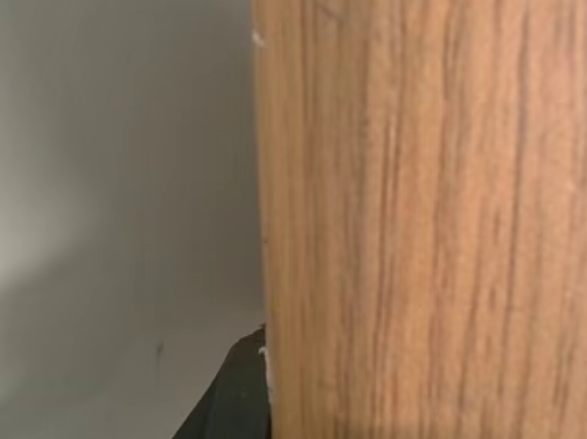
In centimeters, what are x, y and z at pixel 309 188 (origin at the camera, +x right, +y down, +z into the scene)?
(0.1, -0.2, 5.2)

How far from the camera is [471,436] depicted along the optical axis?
52 millimetres

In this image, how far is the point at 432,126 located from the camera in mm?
49

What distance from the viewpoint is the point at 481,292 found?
5.0 cm

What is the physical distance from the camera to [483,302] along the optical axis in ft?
0.166

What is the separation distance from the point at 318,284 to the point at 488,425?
18 millimetres

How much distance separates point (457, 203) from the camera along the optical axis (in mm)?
50

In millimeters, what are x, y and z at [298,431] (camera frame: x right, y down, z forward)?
(0, 19, 55)

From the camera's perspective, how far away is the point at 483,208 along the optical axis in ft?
0.163

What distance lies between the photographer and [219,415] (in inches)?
2.69

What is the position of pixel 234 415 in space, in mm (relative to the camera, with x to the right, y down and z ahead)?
(-6, 21, 68)

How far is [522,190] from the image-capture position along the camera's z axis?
49 millimetres

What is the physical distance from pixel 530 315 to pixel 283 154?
2.4 centimetres

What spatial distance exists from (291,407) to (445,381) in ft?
0.045

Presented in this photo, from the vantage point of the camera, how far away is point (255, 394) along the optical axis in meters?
0.071

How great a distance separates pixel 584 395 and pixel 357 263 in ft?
0.072
